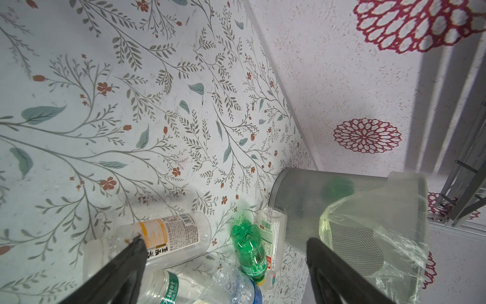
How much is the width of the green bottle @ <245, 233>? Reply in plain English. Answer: It measures about 2.2 in.
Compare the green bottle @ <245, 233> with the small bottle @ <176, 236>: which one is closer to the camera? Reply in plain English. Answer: Pretty sure it's the small bottle.
